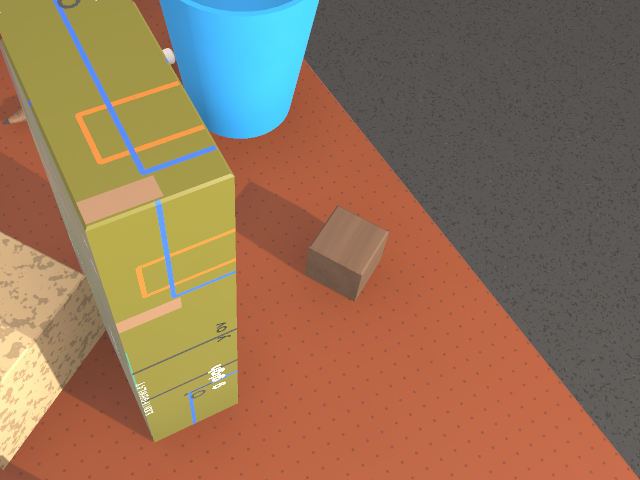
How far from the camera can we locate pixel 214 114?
42.9cm

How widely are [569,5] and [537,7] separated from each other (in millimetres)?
69

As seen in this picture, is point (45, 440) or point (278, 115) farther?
point (278, 115)

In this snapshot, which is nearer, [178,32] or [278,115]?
[178,32]

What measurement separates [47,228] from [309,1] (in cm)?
18.0

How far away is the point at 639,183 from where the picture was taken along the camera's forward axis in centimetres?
132.2

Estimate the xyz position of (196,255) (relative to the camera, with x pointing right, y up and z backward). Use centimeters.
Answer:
(-3.7, -0.5, -23.4)

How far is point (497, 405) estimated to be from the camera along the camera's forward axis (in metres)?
0.376

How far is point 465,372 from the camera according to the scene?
0.383m

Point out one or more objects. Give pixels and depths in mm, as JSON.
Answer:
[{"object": "box", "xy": [134, 197], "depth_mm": 202}]

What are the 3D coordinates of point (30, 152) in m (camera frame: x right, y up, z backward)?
(-0.162, 0.049, -0.430)

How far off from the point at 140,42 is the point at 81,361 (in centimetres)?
18.9

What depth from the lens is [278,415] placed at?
0.364m

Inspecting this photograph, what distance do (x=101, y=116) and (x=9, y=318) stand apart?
0.453 feet

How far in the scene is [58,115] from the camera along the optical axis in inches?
8.43

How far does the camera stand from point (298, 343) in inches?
15.10

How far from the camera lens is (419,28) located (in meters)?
1.474

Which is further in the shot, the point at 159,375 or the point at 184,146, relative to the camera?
the point at 159,375
